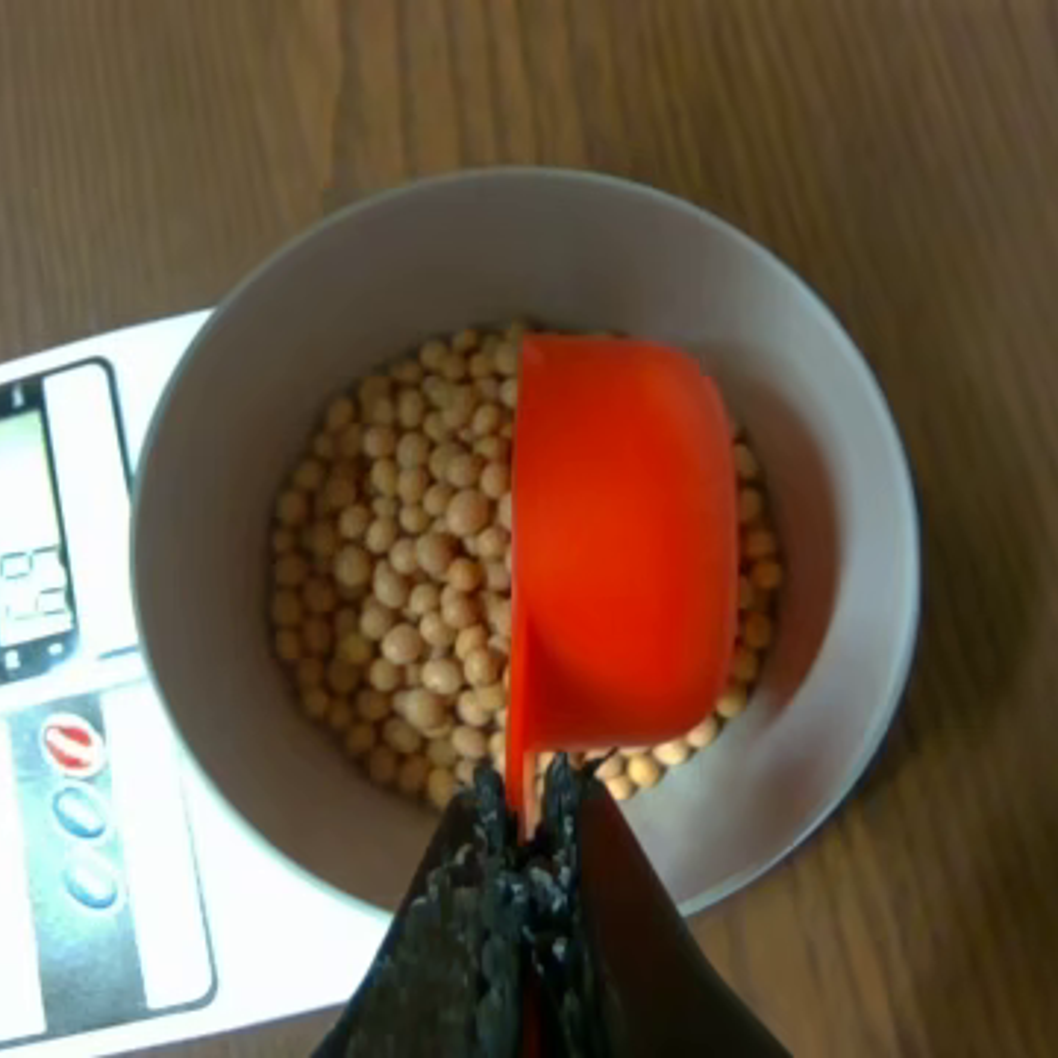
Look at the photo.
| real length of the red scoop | 2.1 inches |
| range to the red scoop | 4.6 inches |
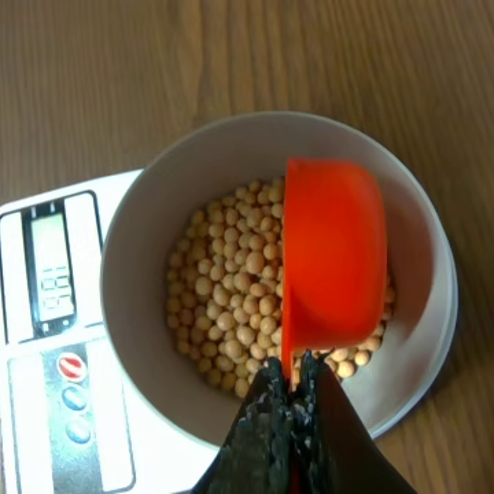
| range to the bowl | 7.0 inches |
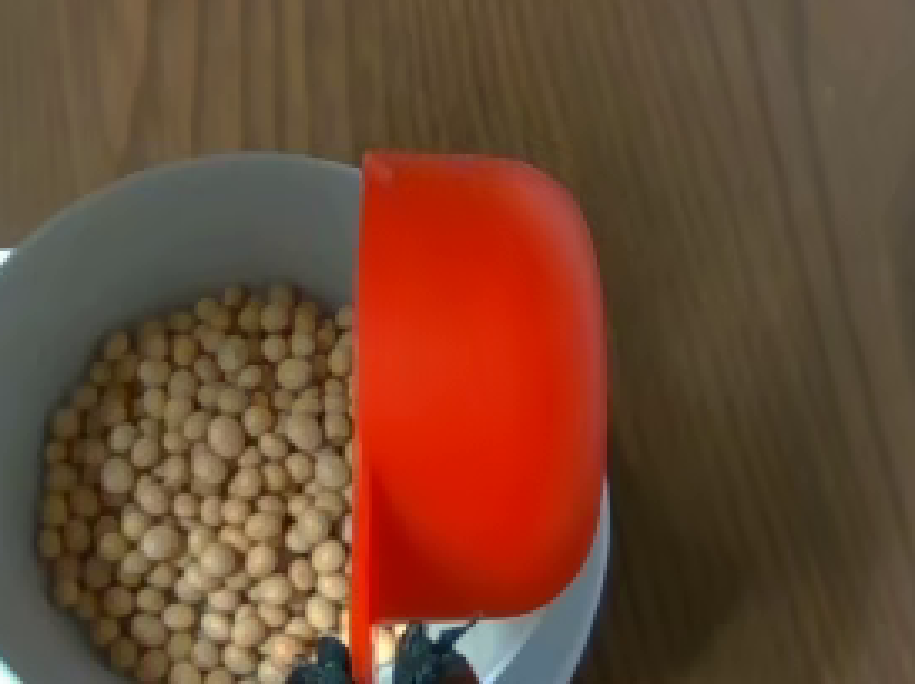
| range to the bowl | 9.1 inches |
